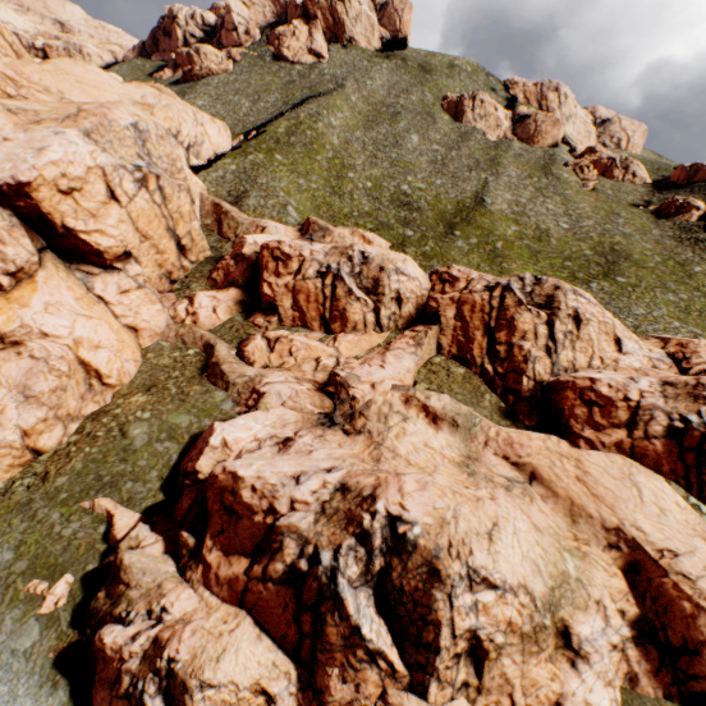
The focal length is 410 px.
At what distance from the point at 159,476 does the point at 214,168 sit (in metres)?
48.0

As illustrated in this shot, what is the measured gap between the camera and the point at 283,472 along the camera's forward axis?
21.5m

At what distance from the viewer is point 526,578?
17.9 metres

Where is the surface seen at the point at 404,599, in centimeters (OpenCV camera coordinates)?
(220, 1033, 1742)

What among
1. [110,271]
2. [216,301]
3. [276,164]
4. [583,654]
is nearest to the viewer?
[583,654]

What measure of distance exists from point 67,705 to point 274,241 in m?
35.2

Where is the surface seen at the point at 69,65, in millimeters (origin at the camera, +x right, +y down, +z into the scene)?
(-33164, -33722, 47961)

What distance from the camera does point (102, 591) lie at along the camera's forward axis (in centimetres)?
2045

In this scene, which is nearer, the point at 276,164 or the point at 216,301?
the point at 216,301

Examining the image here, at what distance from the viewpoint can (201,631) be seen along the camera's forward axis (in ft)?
57.9

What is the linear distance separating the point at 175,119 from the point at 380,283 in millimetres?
37568

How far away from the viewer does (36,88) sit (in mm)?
42784

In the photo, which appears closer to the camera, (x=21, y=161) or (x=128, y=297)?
(x=21, y=161)

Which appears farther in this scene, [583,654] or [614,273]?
[614,273]

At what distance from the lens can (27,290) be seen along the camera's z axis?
30942 mm

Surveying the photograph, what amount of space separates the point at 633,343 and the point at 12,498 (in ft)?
160

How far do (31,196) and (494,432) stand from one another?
38.0 metres

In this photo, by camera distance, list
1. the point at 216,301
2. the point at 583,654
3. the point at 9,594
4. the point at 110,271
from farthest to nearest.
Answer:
the point at 216,301 → the point at 110,271 → the point at 9,594 → the point at 583,654

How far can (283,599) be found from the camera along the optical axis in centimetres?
1833

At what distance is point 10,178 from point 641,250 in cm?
6874

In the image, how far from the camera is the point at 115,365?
32.9 m

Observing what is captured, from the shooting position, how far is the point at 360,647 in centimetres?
1670

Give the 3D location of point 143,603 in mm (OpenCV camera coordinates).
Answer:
(-9551, 11413, 19227)
